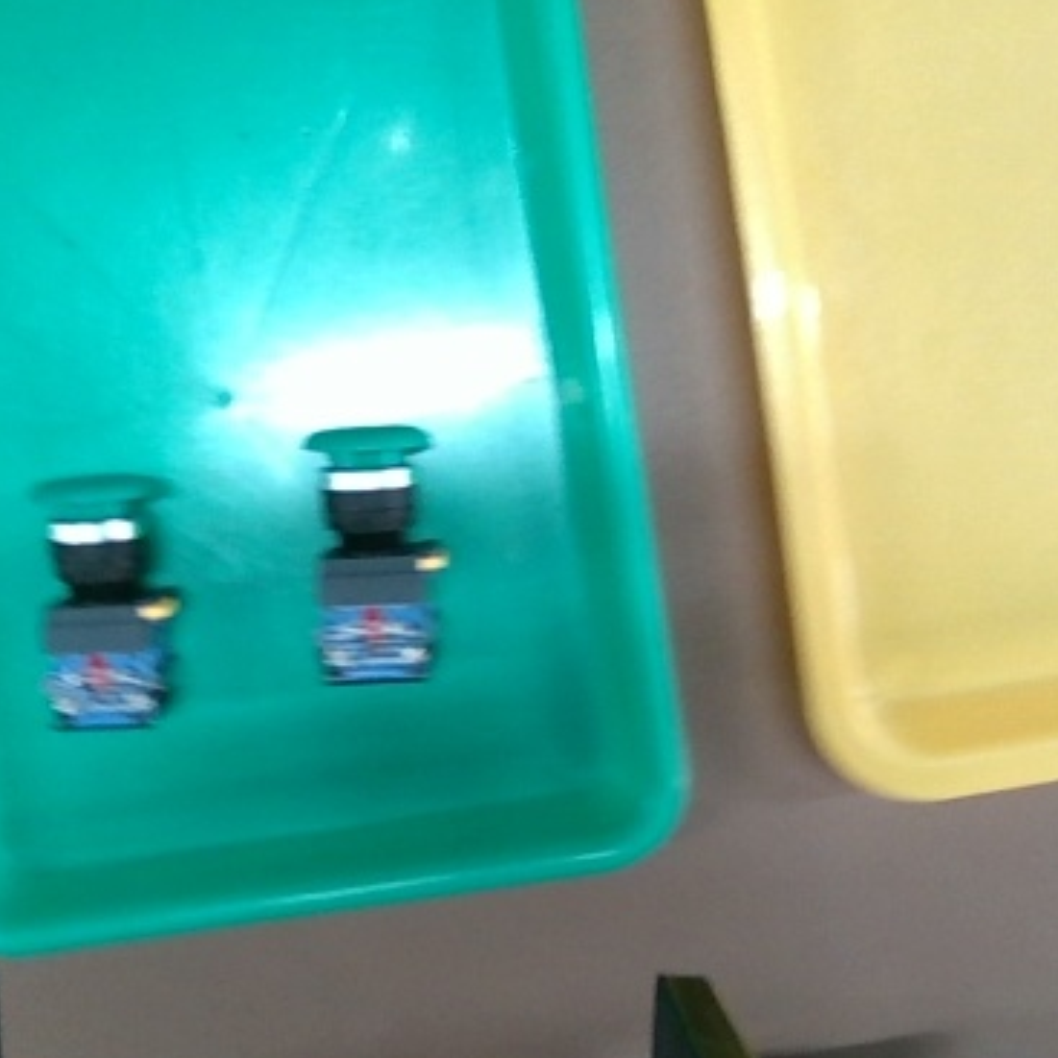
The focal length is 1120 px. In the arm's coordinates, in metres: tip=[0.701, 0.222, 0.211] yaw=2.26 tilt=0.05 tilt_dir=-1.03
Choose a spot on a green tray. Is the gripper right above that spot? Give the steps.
Green tray: pixel (136, 188)
Going straight down, the gripper lands at: (403, 707)
Error right in the image ≈ -0.082 m
Error up in the image ≈ 0.168 m
Image right, in the arm's axes = (cos(yaw), sin(yaw)) = (cos(2.26), sin(2.26)) = (-0.636, 0.772)
Image up, in the arm's axes = (-sin(yaw), cos(yaw)) = (-0.772, -0.636)
Move = error right × image right + error up × image up = -0.082 × (-0.636, 0.772) + 0.168 × (-0.772, -0.636) = (-0.078, -0.170) m
New position = tip + move = (0.701, 0.222) + (-0.078, -0.170) = (0.623, 0.052) m
Distance to move = √((-0.078)² + (-0.170)²) = 0.187 m
Lined up (within 0.02 m)? 0.187 ≥ 0.02, so no
